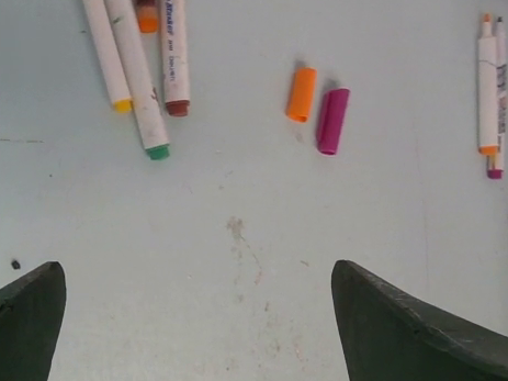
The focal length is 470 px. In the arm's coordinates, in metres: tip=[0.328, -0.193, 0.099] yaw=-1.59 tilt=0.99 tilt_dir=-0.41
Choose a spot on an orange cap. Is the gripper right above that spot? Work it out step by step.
Orange cap: at (304, 79)
Going straight down, the gripper lands at: (106, 251)
Error right in the picture ≈ 0.117 m
Error up in the picture ≈ 0.098 m
Picture right, in the arm's axes = (cos(yaw), sin(yaw)) = (cos(-1.59), sin(-1.59)) = (-0.019, -1.000)
Picture up, in the arm's axes = (-sin(yaw), cos(yaw)) = (1.000, -0.019)
Move = error right × picture right + error up × picture up = 0.117 × (-0.019, -1.000) + 0.098 × (1.000, -0.019) = (0.096, -0.119) m
Target = tip + move = (0.328, -0.193) + (0.096, -0.119) = (0.424, -0.312) m
Length of the move = √(0.096² + (-0.119)²) = 0.153 m
Lined up (within 0.02 m)? 0.153 ≥ 0.02, so no
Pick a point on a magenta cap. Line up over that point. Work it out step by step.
Magenta cap: at (337, 98)
Going straight down, the gripper lands at: (106, 251)
Error right in the picture ≈ 0.142 m
Error up in the picture ≈ 0.090 m
Picture right, in the arm's axes = (cos(yaw), sin(yaw)) = (cos(-1.59), sin(-1.59)) = (-0.019, -1.000)
Picture up, in the arm's axes = (-sin(yaw), cos(yaw)) = (1.000, -0.019)
Move = error right × picture right + error up × picture up = 0.142 × (-0.019, -1.000) + 0.090 × (1.000, -0.019) = (0.087, -0.144) m
Target = tip + move = (0.328, -0.193) + (0.087, -0.144) = (0.415, -0.337) m
Length of the move = √(0.087² + (-0.144)²) = 0.168 m
Lined up to begin with (within 0.02 m)? 0.168 ≥ 0.02, so no
